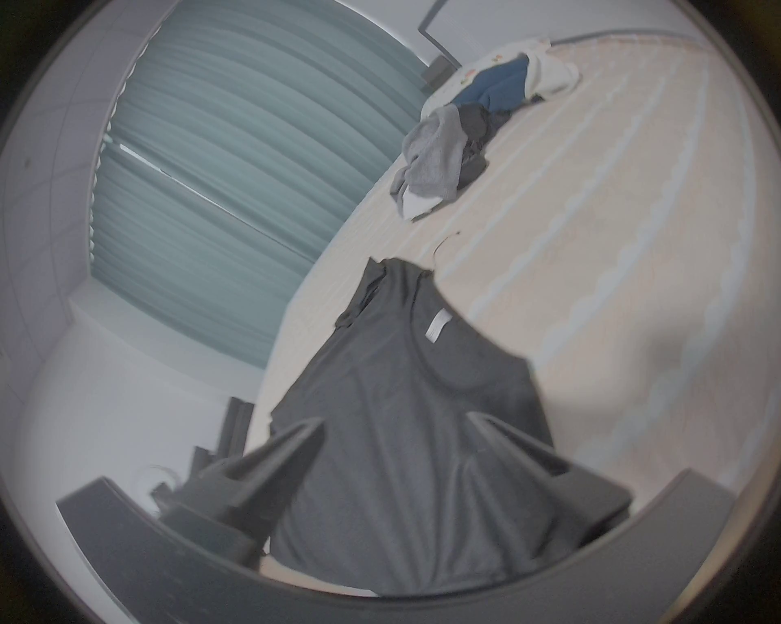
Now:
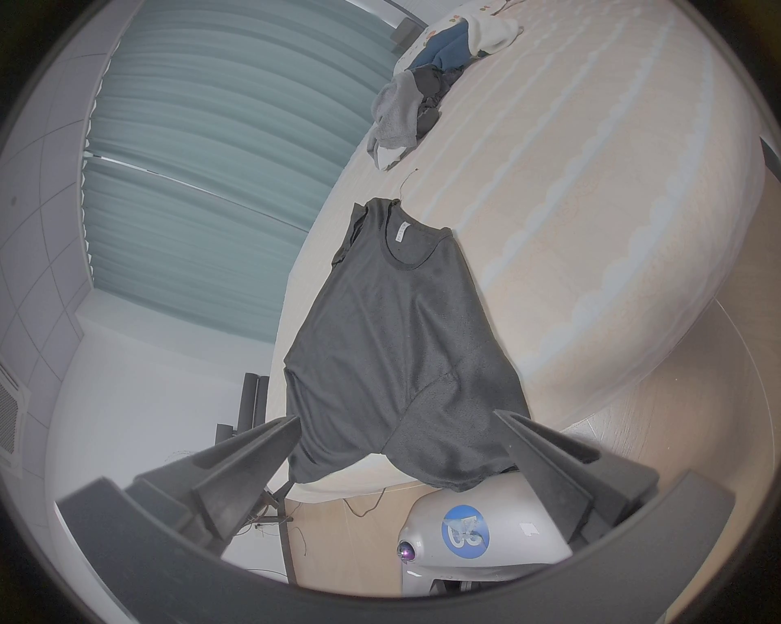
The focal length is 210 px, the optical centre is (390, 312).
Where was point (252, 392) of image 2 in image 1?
[234, 419]
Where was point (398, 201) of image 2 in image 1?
[430, 273]
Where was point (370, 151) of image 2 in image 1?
[393, 194]
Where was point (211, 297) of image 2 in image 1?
[206, 314]
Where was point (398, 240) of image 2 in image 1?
[430, 337]
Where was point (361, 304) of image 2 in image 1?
[371, 410]
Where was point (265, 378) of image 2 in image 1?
[249, 408]
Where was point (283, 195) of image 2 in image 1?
[293, 222]
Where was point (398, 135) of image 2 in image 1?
[435, 182]
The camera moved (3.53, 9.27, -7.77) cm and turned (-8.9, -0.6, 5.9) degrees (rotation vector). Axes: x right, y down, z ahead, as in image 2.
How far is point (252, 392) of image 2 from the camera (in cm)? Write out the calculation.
Same point in image 1: (234, 419)
Lens distortion: too large to triangulate
Depth ≈ 201.8 cm
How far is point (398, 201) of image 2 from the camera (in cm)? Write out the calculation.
Same point in image 1: (430, 273)
Lens distortion: too large to triangulate
Depth ≈ 33.7 cm
